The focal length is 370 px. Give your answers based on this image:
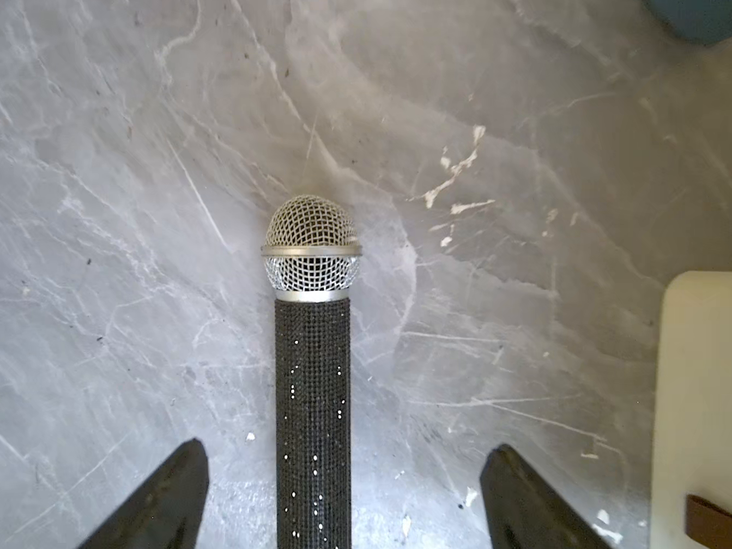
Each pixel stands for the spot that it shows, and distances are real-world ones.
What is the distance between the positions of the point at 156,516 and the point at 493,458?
78 millimetres

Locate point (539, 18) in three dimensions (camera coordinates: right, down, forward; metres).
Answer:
(0.113, -0.159, 0.244)

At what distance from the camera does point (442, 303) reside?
9.14 inches

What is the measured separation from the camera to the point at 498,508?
0.09 meters

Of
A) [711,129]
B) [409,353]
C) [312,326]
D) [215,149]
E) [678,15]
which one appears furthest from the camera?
[711,129]

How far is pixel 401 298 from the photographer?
0.23m

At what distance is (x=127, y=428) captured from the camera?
0.19 meters

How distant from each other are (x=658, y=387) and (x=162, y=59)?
371 millimetres

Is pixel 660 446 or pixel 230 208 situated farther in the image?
pixel 660 446

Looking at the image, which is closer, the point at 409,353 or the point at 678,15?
the point at 409,353

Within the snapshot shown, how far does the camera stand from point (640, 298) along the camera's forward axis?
0.866 feet

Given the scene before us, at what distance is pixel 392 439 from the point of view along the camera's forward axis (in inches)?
8.93

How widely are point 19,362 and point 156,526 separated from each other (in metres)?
0.17

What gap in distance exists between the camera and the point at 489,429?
9.47 inches

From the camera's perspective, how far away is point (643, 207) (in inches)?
10.37

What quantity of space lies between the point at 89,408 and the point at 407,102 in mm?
244

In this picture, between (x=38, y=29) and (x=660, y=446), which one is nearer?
(x=38, y=29)

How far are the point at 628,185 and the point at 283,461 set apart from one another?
27.3 cm

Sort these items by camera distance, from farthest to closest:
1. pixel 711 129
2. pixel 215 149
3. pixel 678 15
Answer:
pixel 711 129, pixel 678 15, pixel 215 149

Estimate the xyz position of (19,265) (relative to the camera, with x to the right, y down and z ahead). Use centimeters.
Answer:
(-18.2, -0.4, 17.8)

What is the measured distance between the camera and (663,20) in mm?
263

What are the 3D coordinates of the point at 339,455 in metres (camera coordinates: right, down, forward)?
(-0.014, 0.083, 0.182)

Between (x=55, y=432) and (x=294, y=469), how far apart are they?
130 mm
